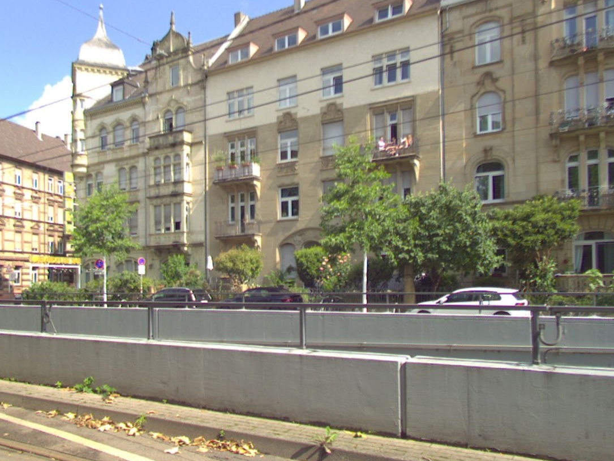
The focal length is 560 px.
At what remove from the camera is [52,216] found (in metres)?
66.8

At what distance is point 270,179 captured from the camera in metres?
37.2

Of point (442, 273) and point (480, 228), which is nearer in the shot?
point (480, 228)

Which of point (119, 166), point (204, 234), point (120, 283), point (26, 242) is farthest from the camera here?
point (26, 242)

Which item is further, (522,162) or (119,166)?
(119,166)

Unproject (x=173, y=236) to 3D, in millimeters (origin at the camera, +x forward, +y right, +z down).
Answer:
(39423, -9566, 386)

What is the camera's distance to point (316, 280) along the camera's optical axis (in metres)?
30.9

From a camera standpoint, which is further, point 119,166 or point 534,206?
point 119,166

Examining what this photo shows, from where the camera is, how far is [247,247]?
37629 millimetres

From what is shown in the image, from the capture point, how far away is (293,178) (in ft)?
119

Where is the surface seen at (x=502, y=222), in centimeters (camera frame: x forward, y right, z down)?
(2883, 918, -31)

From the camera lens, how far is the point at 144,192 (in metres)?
42.2

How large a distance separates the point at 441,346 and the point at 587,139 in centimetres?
2056

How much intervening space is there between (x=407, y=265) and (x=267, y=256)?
1243 centimetres

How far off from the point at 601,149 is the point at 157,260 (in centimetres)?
2805

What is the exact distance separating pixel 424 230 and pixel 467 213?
6.14 feet

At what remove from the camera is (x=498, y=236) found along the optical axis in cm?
2878

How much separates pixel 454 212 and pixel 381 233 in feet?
18.3

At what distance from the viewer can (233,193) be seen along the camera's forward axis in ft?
126

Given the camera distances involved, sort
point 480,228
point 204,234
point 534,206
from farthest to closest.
point 204,234, point 534,206, point 480,228

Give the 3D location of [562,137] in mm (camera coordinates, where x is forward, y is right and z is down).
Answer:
(29611, 12017, -4245)

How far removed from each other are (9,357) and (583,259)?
2785 centimetres

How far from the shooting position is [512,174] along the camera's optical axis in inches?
1209
